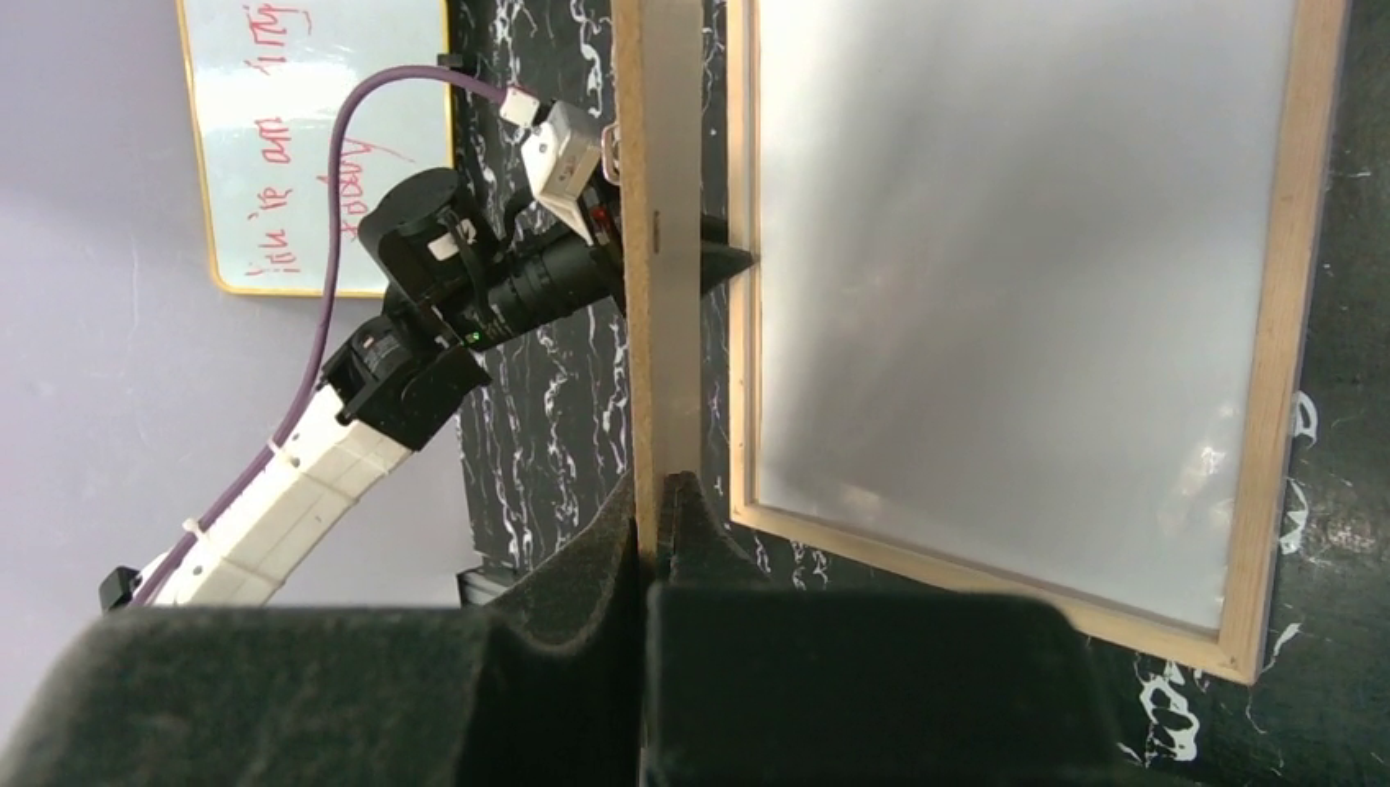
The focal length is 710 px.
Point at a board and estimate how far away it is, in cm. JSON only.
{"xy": [1020, 302], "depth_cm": 39.6}
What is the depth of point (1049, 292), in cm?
38.4
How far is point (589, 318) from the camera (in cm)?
70.3
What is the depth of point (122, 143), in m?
0.773
